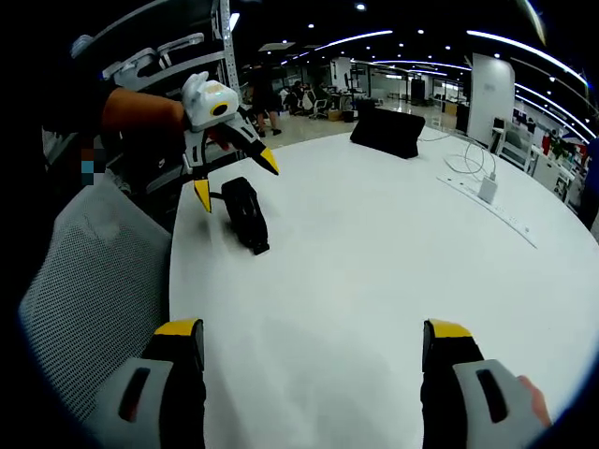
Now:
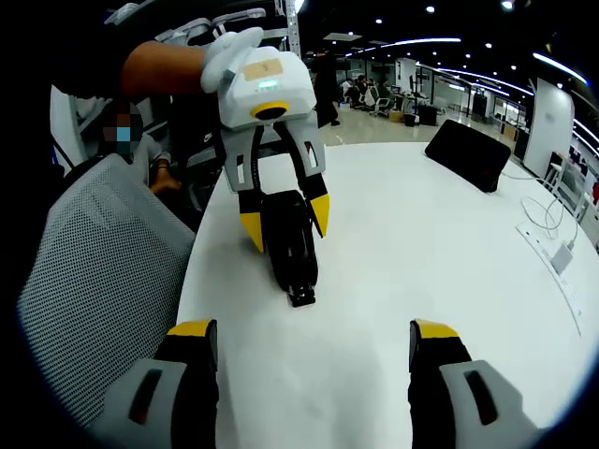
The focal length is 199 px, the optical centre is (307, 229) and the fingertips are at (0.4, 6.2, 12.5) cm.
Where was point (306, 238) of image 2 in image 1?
[253, 202]
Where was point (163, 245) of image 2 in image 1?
[146, 249]
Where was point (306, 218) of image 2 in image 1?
[251, 190]
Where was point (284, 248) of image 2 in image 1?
[239, 208]
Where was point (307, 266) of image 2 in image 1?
[257, 221]
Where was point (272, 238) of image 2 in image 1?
[232, 206]
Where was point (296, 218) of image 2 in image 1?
[245, 188]
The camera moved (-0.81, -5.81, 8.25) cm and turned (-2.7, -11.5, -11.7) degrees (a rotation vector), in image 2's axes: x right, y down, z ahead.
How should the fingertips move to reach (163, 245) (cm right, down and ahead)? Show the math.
In image 1: (146, 249)
Lens distortion: too large to triangulate
Estimated depth ≈ 23.8 cm
Right of the camera ≈ -21.4 cm
Down from the camera ≈ 2.3 cm
From the fingertips = (right, down, depth) − fingertips = (-21.4, 2.3, 23.8) − (0.4, 6.2, 12.5) = (-21.8, -3.9, 11.3) cm
Between the fingers? no
